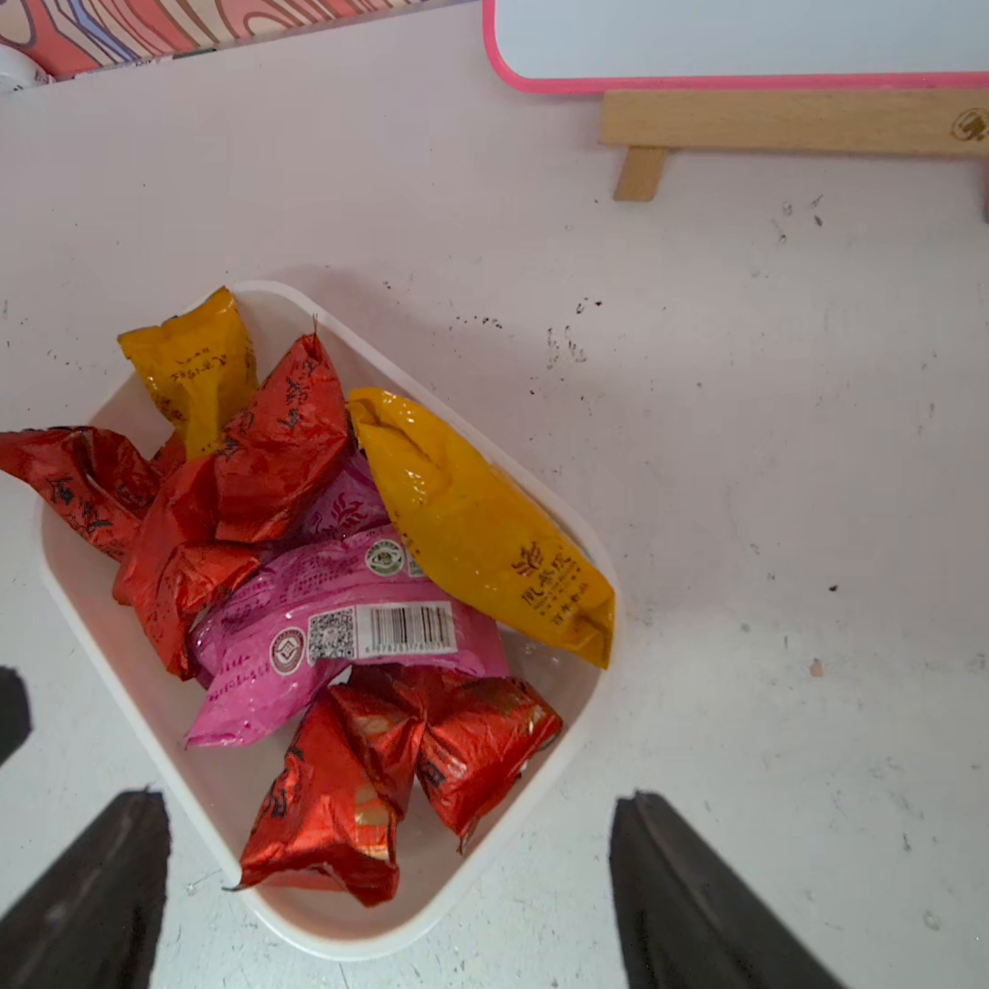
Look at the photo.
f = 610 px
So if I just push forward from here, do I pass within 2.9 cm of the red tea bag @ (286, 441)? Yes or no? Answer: no
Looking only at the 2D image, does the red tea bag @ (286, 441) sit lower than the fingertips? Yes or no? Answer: no
